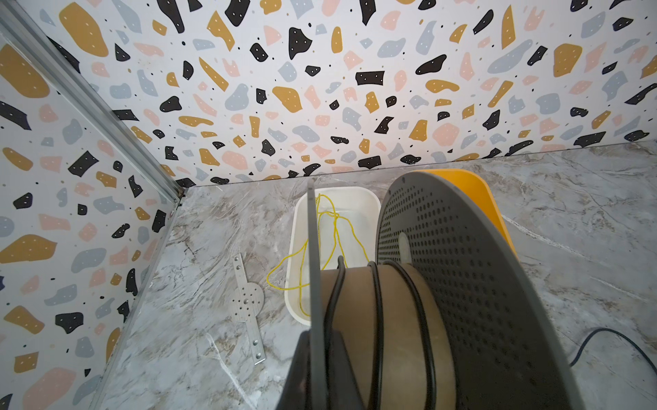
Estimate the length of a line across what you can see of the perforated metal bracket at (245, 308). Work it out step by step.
Physical span ≈ 5.4 cm
Edges: (232, 309), (261, 308)
Apparent span = √((261 − 232)² + (309 − 308)²) = 29 px
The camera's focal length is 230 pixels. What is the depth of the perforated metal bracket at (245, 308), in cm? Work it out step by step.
Depth = focal length × physical span ÷ apparent span = 230 × 5.4 ÷ 29 = 42.8 cm
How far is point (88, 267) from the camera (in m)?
0.429
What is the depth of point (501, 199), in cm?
47.8
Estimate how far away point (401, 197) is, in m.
0.152
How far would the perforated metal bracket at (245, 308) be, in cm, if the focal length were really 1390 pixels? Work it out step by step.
Depth = focal length × physical span ÷ apparent span = 1390 × 5.4 ÷ 29 = 258.8 cm
